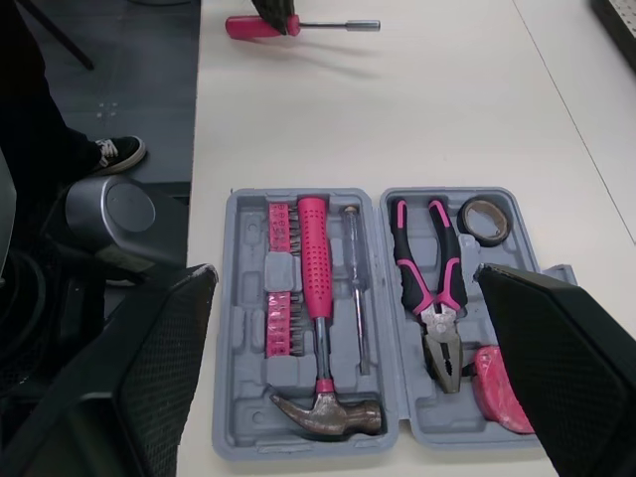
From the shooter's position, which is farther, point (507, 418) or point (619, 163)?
point (619, 163)

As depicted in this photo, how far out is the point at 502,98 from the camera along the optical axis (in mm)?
420

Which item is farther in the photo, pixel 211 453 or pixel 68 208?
pixel 68 208

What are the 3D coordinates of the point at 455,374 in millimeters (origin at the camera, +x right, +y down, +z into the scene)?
(94, 91, 272)

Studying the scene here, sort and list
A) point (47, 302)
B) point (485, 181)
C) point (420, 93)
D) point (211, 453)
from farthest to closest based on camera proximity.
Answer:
1. point (420, 93)
2. point (485, 181)
3. point (47, 302)
4. point (211, 453)

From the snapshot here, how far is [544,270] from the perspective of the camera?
30.2 centimetres

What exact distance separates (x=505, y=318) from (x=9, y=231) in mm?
256

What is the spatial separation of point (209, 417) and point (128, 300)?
224mm

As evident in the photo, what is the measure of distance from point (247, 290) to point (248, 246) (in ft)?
0.124

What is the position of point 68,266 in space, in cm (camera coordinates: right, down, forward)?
(-21.2, 1.8, 32.0)

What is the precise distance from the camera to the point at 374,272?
298 mm

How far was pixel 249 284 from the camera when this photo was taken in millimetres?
302

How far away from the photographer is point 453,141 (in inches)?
15.14

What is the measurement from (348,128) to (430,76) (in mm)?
126

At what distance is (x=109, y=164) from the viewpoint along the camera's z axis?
1.160m

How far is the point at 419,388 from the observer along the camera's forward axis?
0.268 m

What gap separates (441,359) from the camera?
0.276 meters

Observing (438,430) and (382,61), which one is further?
(382,61)

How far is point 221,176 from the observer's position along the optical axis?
1.159 ft

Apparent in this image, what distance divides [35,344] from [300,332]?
0.653 ft

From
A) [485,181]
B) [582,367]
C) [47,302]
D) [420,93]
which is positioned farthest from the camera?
[420,93]

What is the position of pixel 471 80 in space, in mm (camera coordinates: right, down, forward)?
(167, -182, 428)

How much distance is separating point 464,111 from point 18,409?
0.479m
